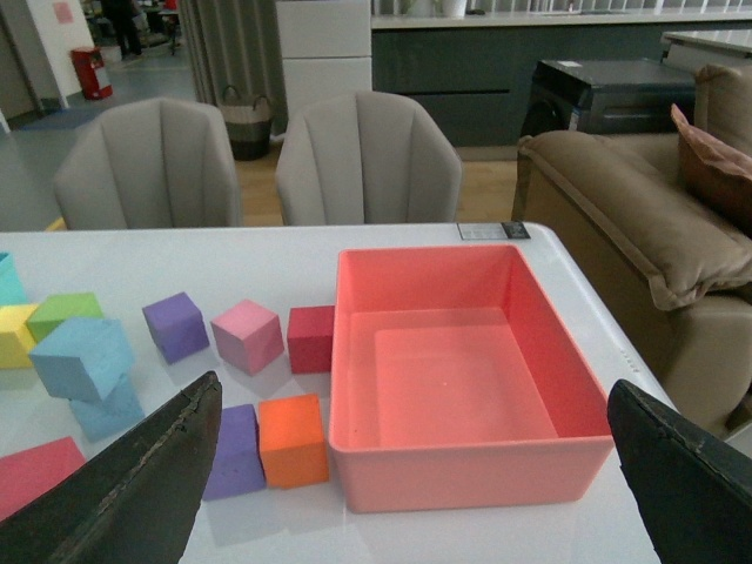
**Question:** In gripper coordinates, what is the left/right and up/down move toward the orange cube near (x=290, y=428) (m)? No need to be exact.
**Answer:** It's 0.09 m left and 0.25 m down.

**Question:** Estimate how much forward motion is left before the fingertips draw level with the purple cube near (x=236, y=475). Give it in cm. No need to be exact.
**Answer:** 20 cm ahead.

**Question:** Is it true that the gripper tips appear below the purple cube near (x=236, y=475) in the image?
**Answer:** No.

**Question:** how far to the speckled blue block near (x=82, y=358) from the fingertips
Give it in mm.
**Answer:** Around 437 mm, I'd say.

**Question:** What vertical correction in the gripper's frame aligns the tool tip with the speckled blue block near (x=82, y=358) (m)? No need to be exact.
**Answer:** You'd move 0.20 m down.

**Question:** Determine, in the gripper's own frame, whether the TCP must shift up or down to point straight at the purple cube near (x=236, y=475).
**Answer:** You'd move down.

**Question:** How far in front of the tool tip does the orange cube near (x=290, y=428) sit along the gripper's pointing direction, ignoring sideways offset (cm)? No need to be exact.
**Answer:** 23 cm in the pointing direction.

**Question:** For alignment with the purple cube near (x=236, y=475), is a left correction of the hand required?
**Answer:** Yes

